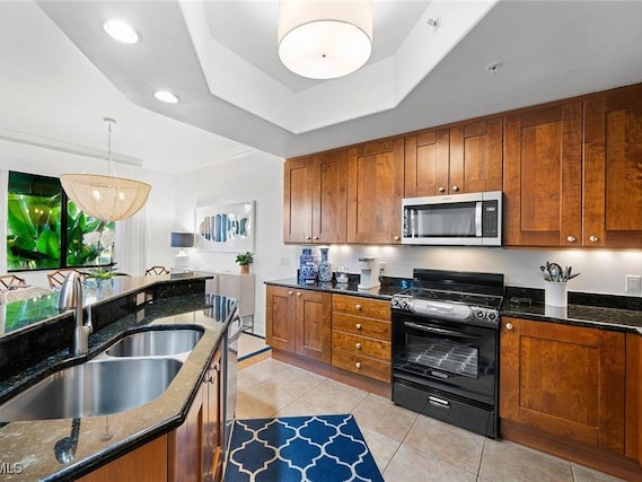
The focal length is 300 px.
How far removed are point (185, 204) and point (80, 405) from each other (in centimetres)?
501

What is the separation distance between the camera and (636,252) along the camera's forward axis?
7.45ft

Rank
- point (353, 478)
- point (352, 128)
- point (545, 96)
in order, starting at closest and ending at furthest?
point (353, 478)
point (545, 96)
point (352, 128)

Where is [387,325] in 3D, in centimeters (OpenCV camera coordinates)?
(57, 74, 270)

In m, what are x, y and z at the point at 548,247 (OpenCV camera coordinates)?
(1.66, 0.05, 2.31)

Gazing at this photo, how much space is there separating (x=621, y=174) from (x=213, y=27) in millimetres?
2844

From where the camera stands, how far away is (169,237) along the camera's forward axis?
582cm

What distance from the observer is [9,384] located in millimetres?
942

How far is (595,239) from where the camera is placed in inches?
84.9

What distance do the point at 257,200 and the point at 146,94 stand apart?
8.22 ft

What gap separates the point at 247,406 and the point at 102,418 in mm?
1984

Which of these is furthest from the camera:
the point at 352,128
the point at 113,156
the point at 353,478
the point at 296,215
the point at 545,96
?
the point at 113,156

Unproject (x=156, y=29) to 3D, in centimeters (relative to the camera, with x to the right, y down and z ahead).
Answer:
(-81, -104, 146)

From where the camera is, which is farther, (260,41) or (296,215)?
(296,215)

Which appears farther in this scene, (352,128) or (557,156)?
(352,128)

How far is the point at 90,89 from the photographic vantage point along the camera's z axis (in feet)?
9.18

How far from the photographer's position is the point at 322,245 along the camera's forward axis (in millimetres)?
3771

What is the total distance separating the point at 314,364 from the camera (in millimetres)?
3248

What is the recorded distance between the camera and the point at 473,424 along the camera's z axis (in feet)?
7.53

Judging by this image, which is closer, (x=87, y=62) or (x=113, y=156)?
(x=87, y=62)

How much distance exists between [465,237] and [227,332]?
77.7 inches

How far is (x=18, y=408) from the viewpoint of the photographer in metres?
0.93

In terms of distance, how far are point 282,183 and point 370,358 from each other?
257 centimetres
